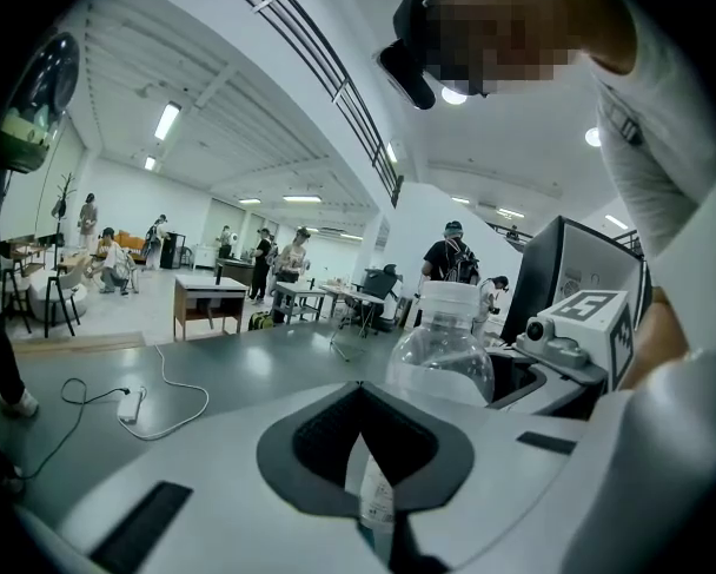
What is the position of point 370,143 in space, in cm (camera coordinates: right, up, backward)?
(23.1, 276.2, -292.1)

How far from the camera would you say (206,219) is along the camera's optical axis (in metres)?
4.900

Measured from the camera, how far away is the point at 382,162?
3578 millimetres

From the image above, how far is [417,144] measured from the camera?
4695 millimetres

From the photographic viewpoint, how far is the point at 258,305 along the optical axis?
11.420 feet

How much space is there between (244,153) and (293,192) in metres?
1.814

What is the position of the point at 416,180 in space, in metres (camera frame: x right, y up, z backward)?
(2.223, 4.096, -6.168)

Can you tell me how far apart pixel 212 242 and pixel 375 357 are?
22.189 ft

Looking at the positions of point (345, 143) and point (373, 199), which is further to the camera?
point (373, 199)

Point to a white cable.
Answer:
(159, 435)

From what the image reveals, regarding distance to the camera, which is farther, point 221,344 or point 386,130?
point 386,130

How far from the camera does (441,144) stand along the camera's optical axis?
4929 mm

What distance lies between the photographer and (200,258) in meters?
5.005

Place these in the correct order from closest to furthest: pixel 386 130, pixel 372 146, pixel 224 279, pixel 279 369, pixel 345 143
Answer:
pixel 279 369 < pixel 224 279 < pixel 345 143 < pixel 372 146 < pixel 386 130

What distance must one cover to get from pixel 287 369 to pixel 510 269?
15.452ft

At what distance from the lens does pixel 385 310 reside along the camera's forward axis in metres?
3.184

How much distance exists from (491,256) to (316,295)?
153.28 inches

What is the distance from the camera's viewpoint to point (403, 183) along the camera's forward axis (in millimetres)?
4506
